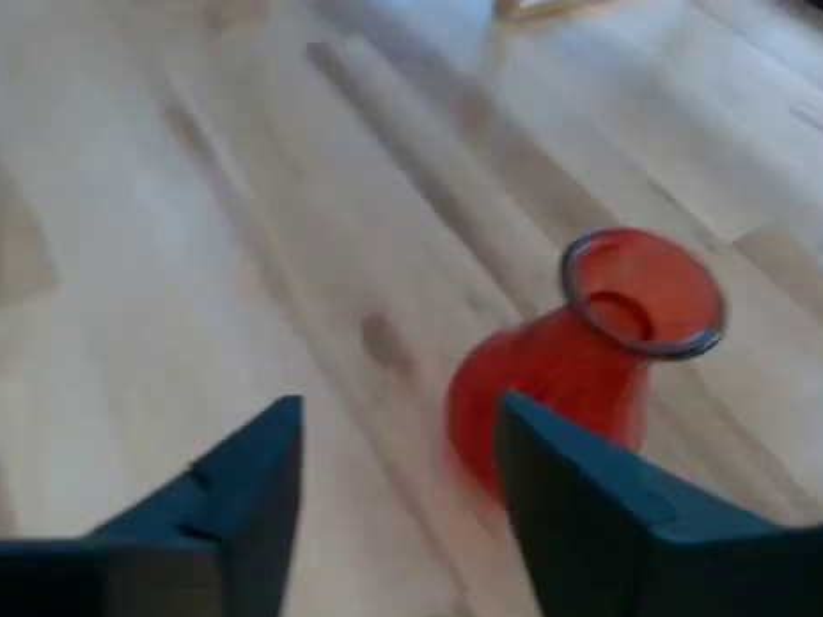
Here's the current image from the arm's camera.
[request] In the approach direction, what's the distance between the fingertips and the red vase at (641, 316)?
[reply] 5.4 centimeters or so.
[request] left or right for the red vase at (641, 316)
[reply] For the red vase at (641, 316), it's right.
